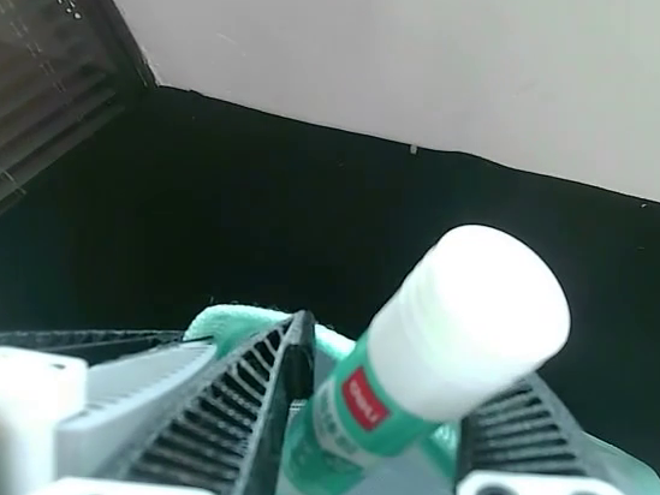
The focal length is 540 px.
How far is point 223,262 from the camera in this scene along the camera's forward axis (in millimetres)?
436

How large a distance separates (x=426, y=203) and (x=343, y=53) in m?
0.136

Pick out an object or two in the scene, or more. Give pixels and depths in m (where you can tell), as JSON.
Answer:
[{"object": "glue stick", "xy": [477, 309], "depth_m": 0.074}, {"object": "red label", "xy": [361, 401]}]

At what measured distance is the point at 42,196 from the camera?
1.841ft

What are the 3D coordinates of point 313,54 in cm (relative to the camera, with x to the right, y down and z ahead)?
(-1.4, -16.0, 45.1)

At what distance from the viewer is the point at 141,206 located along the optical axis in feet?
1.669

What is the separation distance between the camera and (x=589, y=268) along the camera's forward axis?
0.346 metres

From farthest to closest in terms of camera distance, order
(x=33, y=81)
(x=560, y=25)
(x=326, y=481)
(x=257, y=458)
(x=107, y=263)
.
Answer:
(x=33, y=81) → (x=107, y=263) → (x=560, y=25) → (x=326, y=481) → (x=257, y=458)

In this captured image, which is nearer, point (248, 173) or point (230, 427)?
point (230, 427)

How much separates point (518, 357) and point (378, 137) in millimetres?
421

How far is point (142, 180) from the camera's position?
0.534 meters

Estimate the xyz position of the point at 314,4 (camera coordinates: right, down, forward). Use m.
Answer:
(-0.011, -0.182, 0.407)

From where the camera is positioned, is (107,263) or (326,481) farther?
(107,263)

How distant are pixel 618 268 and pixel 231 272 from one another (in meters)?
0.276

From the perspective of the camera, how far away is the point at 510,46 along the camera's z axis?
1.101 feet

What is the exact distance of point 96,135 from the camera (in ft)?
2.010

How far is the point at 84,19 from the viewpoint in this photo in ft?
1.849

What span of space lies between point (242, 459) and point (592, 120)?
33.1 cm
